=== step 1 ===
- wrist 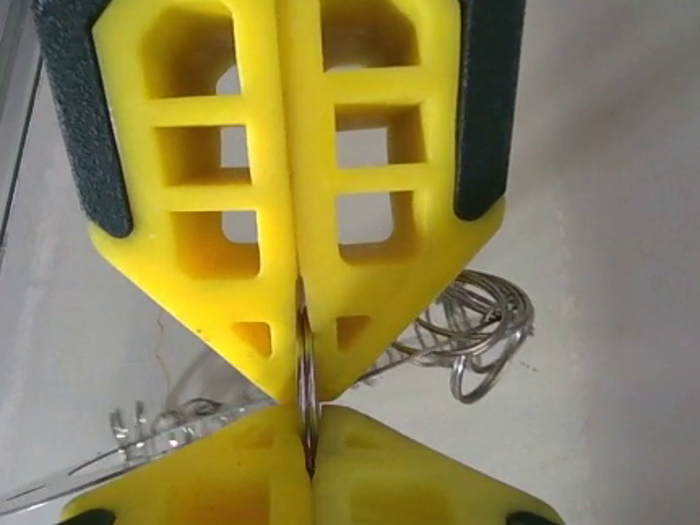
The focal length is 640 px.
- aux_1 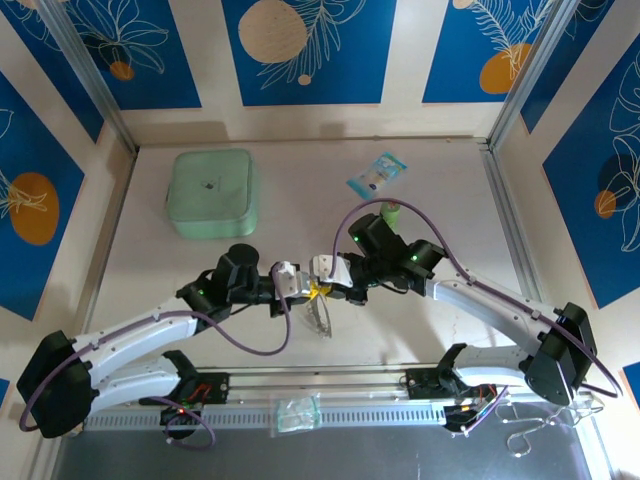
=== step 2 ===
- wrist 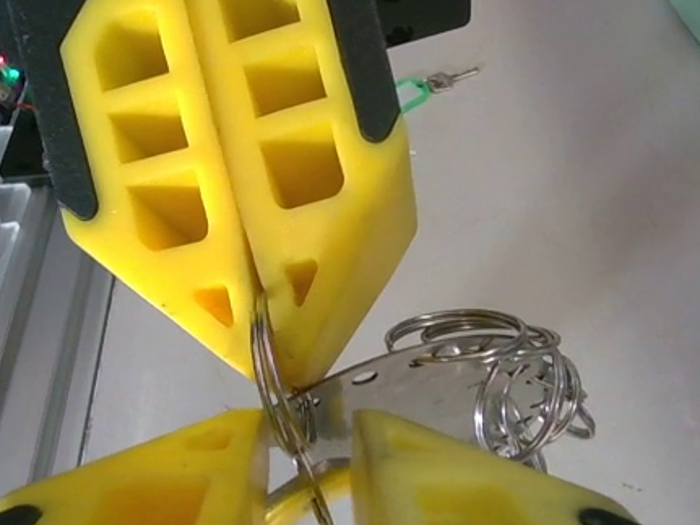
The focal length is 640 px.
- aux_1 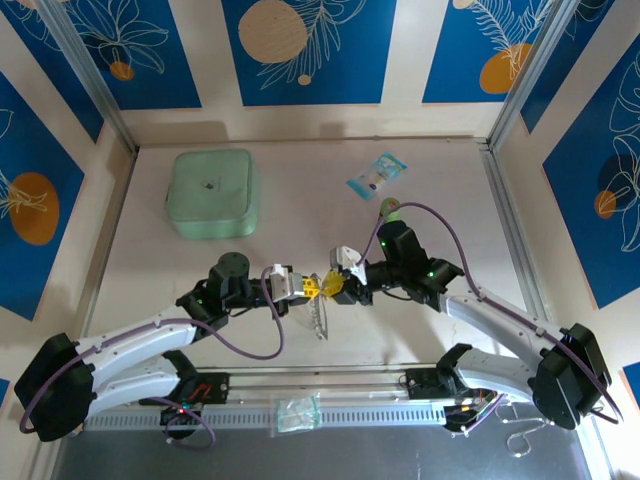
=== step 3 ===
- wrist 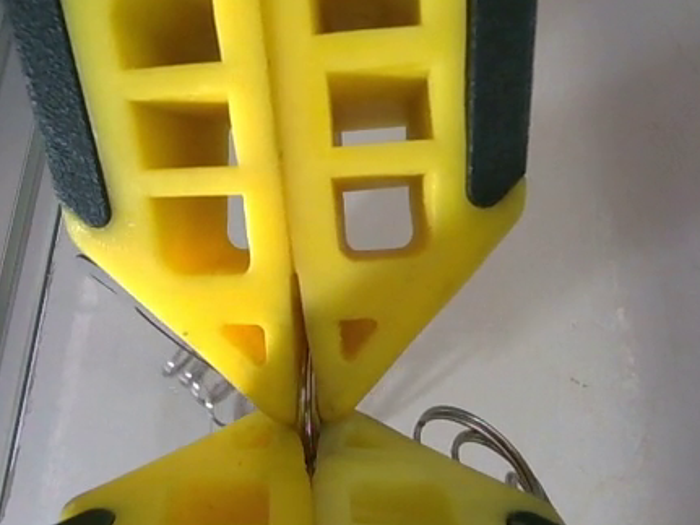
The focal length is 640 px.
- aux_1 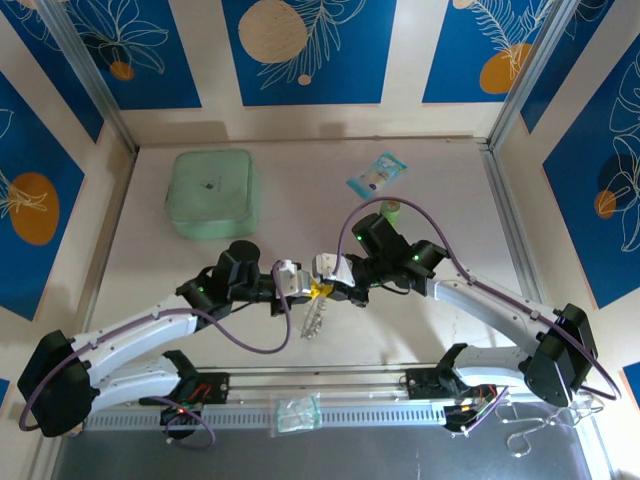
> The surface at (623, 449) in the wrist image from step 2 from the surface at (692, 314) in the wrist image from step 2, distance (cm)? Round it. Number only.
8
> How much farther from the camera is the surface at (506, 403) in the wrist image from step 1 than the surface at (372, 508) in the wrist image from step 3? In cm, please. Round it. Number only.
20
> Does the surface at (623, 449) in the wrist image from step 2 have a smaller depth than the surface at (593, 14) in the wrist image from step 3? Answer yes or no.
Yes
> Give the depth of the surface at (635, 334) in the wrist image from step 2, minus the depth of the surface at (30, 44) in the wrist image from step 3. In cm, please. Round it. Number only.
24
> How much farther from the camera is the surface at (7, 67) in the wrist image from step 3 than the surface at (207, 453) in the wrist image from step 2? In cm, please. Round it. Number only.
22
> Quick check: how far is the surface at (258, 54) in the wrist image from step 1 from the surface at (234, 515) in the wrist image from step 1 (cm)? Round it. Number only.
5
